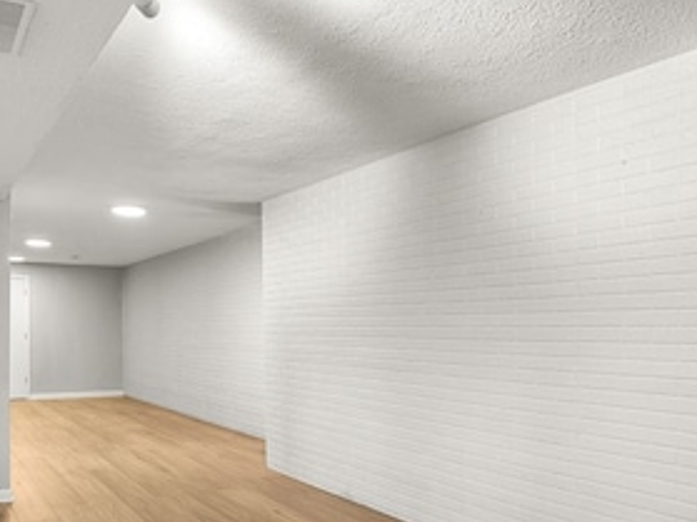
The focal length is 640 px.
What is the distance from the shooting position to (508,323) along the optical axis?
3659 mm

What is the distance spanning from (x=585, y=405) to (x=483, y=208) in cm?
126

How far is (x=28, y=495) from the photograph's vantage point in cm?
441

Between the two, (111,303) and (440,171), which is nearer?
(440,171)

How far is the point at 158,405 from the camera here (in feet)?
32.0

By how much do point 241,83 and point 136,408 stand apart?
756cm

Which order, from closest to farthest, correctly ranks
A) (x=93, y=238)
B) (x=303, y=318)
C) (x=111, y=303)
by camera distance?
1. (x=303, y=318)
2. (x=93, y=238)
3. (x=111, y=303)

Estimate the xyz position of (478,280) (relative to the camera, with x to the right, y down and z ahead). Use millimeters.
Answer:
(737, 134, 3862)

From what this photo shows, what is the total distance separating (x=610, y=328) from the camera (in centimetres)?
318

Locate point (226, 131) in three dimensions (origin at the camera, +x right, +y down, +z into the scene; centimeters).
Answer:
(-75, -76, 388)

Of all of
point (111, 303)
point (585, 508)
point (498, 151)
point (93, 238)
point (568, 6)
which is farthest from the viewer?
point (111, 303)

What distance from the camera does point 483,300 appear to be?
3.82m

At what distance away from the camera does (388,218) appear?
4573 mm

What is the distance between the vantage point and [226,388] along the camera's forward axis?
803 centimetres

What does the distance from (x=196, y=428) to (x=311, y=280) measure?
3.51m

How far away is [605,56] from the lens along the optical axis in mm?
3055

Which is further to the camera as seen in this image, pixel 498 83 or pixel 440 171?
pixel 440 171

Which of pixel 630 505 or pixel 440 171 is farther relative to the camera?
pixel 440 171

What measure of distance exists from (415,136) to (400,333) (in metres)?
1.28

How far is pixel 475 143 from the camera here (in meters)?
3.96

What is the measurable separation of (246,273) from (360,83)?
4857 millimetres

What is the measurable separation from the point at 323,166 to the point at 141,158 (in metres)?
1.30

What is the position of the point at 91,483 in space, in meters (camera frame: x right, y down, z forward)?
(-2.09, 1.80, 4.82)
